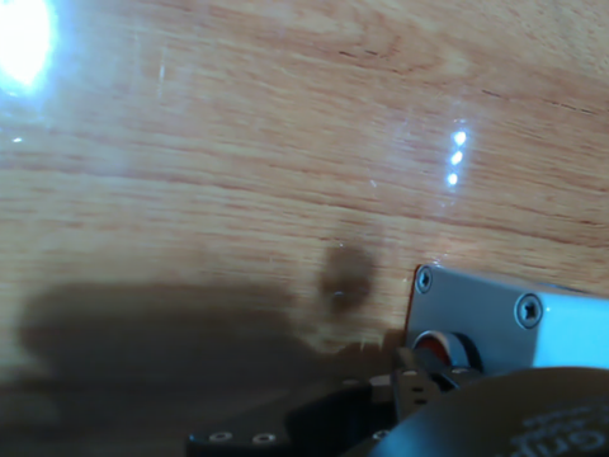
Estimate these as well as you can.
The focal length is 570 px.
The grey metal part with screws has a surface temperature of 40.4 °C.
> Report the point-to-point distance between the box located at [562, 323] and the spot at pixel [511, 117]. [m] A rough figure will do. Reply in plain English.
Somewhere around 0.12 m.
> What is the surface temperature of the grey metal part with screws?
Its surface temperature is 40.4 °C.
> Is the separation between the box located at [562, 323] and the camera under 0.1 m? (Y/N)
N
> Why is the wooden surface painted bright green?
The wooden surface isn't green; it is a light brown wood colour with visible grain.
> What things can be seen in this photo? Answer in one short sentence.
A wooden surface with shadows and light reflections, a grey metal box-like part with screws, and part of a dark gripper are in view.
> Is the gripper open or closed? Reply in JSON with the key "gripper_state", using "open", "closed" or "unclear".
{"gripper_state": "unclear"}
